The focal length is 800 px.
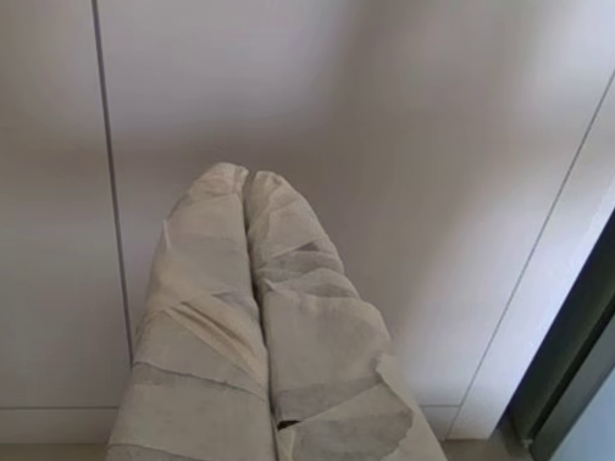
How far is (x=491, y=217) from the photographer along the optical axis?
0.882 metres

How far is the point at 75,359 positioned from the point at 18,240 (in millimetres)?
222

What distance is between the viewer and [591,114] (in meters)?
0.795

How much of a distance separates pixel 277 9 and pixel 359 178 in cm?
21.2

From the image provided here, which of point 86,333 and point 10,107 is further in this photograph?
point 86,333

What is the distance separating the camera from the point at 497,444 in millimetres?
1234

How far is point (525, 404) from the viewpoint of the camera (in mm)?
1190

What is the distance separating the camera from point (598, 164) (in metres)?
0.846

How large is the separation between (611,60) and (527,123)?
0.284 ft

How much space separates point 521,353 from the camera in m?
1.079

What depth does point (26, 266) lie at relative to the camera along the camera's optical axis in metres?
0.839

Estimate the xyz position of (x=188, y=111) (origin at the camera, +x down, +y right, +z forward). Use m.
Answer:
(-0.109, -0.111, 0.722)

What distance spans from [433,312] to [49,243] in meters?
0.460

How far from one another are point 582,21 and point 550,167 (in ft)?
0.544

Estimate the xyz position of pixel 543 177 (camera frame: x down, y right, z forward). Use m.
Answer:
(-0.053, 0.228, 0.849)

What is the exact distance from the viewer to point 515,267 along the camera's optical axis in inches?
37.43

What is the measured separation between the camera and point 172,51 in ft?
2.211

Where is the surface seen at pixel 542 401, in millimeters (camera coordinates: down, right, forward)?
(229, 305, 1136)

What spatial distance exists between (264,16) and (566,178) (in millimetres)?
369

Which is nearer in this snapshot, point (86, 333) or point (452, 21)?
point (452, 21)
